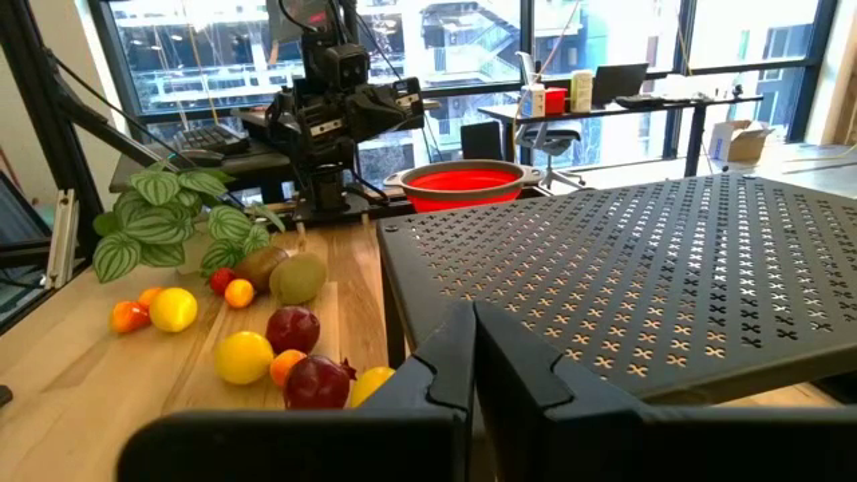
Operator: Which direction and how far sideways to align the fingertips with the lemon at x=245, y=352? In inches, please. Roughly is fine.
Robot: About 7 in to the left.
